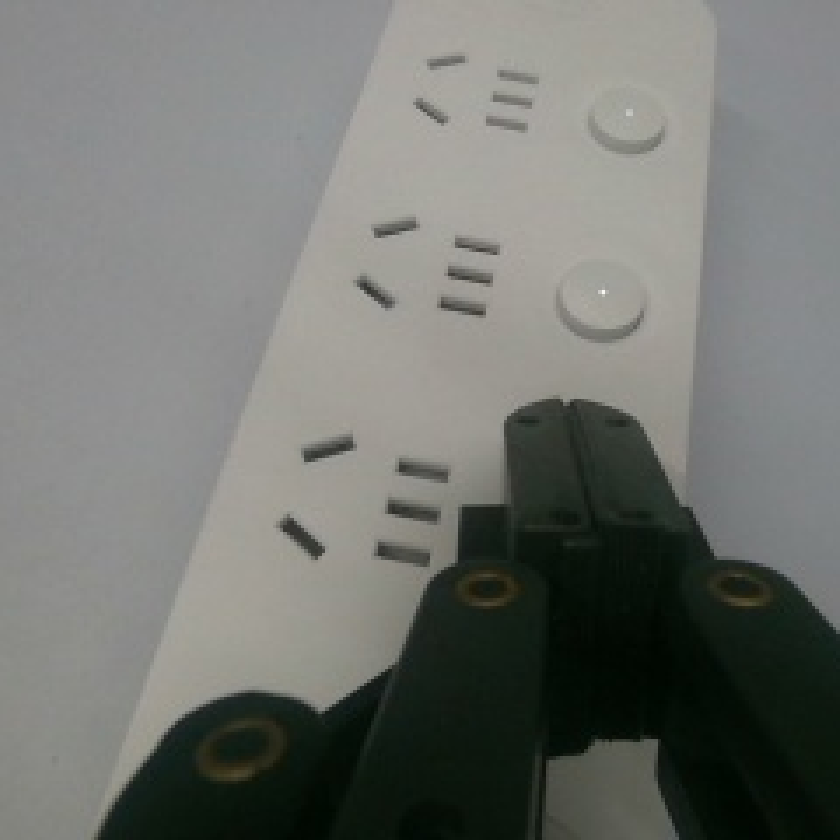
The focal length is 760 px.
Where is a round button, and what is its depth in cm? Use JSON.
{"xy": [603, 295], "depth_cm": 12.4}
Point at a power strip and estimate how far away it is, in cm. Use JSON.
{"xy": [495, 288], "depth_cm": 12.4}
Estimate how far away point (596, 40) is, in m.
0.153
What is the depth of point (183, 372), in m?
0.147
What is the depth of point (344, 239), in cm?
12.7
